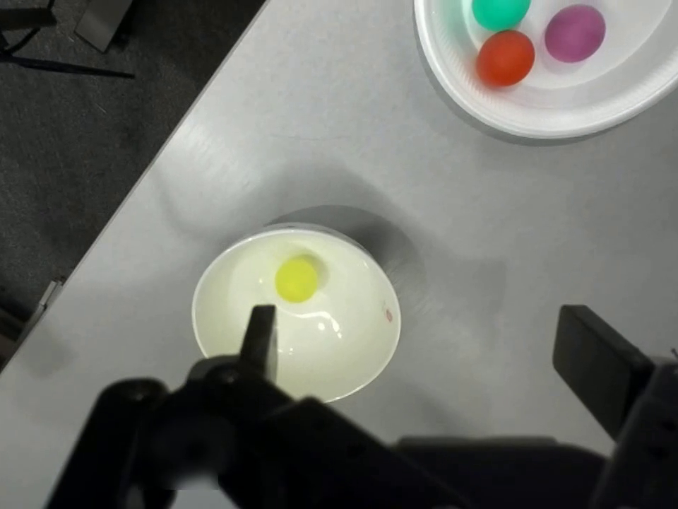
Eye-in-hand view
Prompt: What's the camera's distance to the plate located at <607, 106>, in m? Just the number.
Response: 0.410

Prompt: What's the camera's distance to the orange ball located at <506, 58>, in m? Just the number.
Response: 0.381

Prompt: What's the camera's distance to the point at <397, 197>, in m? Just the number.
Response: 0.465

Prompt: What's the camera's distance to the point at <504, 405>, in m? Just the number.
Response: 0.575

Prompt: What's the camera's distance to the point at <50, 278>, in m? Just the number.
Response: 1.349

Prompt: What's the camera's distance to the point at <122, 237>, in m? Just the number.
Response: 0.481

